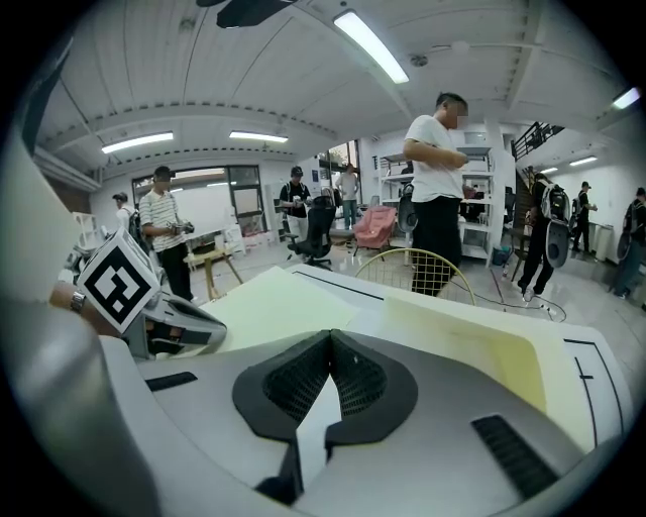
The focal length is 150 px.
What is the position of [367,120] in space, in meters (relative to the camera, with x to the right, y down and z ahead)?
(0.777, -2.989, 2.612)

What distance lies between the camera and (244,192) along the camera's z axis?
386.3cm

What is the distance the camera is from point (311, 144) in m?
3.71

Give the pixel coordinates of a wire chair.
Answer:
(418, 272)

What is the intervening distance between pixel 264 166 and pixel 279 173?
0.50 m

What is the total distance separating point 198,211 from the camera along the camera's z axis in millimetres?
3079

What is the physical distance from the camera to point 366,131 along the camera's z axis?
112.06 inches

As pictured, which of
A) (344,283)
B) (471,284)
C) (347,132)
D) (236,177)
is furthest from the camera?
(236,177)

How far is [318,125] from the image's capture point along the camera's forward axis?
2726 millimetres

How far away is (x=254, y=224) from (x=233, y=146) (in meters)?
2.25

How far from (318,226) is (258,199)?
3426 millimetres

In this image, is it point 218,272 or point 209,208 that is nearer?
point 218,272

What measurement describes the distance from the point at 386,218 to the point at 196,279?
390.9 cm

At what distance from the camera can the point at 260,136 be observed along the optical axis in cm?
225.3

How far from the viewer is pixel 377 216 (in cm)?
276.7

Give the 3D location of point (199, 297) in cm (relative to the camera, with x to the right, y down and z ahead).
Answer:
(-205.6, 62.1, 187.0)

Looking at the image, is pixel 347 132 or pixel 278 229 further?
pixel 278 229

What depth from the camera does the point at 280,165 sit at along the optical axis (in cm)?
422.4
